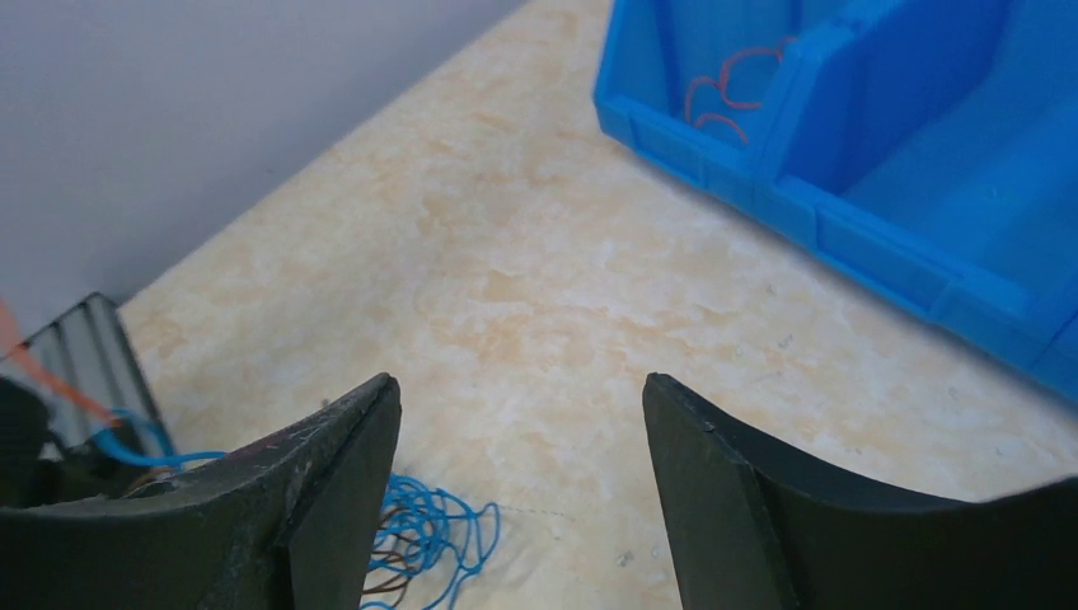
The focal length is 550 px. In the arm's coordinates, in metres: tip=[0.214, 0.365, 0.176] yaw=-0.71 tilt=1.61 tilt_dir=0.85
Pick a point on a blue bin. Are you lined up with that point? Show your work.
Blue bin: at (896, 155)
Where the gripper would land, going straight down: (622, 567)
Gap right in the image: about 0.209 m
Gap up in the image: about 0.226 m
Image right, in the arm's axes = (cos(yaw), sin(yaw)) = (cos(-0.71), sin(-0.71)) = (0.758, -0.652)
Image up, in the arm's axes = (-sin(yaw), cos(yaw)) = (0.652, 0.758)
Move = gap right * image right + gap up * image up = 0.209 * (0.758, -0.652) + 0.226 * (0.652, 0.758) = (0.306, 0.035) m
New position = tip + move = (0.214, 0.365) + (0.306, 0.035) = (0.520, 0.400) m
Distance to move = sqrt(0.306^2 + 0.035^2) = 0.308 m
Lined up (within 0.02 m)? 0.308 >= 0.02, so no
